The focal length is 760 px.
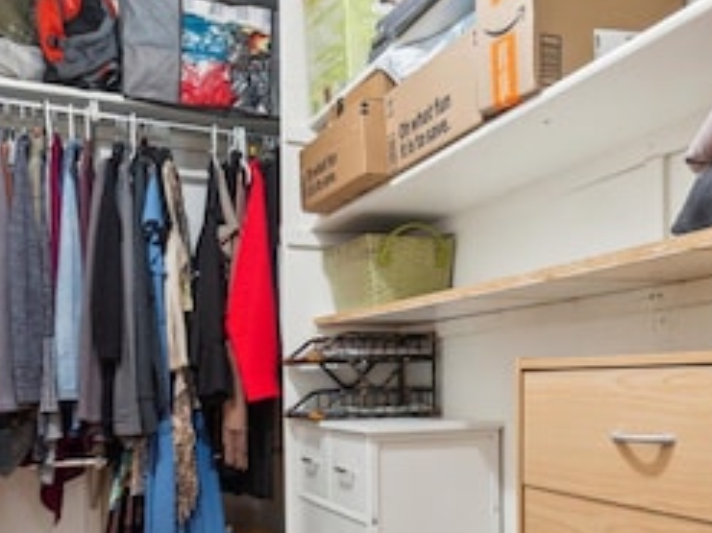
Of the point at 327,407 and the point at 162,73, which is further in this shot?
the point at 162,73

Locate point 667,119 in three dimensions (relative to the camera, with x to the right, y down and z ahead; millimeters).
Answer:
(571, -263, 1346)

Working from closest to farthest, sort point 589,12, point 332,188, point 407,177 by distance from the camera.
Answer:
point 589,12 → point 407,177 → point 332,188

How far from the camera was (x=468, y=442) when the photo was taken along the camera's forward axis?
179cm

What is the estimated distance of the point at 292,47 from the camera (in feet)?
8.12

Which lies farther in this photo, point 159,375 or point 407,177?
point 159,375

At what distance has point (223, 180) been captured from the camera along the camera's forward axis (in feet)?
8.58

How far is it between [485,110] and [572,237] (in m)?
0.38

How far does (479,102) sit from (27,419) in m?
1.67

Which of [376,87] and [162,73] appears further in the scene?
[162,73]

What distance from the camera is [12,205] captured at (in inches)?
93.9

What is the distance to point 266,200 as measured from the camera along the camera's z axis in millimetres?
2601

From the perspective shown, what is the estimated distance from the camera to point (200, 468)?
2404 millimetres

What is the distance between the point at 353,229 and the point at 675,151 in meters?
1.19

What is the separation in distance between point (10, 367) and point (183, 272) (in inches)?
21.3

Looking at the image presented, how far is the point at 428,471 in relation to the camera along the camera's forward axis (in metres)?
1.74

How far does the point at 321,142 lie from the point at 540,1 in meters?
0.97

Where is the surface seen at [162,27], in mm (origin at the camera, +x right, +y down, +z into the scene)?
(-574, -728, 2655)

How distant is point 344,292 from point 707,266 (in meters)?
1.34

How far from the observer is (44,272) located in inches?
93.3

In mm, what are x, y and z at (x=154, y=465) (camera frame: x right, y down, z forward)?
(-596, 621, 2375)

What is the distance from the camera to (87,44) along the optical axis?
263 cm

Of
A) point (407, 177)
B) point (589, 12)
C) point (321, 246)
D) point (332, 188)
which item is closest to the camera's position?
point (589, 12)
